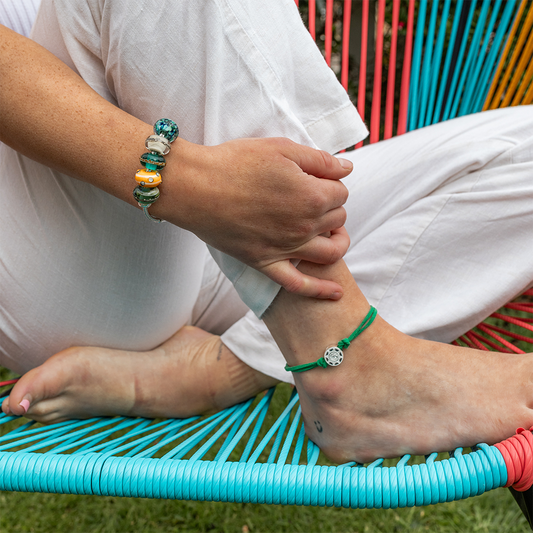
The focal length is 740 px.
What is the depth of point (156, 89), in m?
0.479
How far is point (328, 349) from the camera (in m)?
0.511
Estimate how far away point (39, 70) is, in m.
0.477
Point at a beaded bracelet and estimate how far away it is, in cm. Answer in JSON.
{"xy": [153, 164], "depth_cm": 45.8}
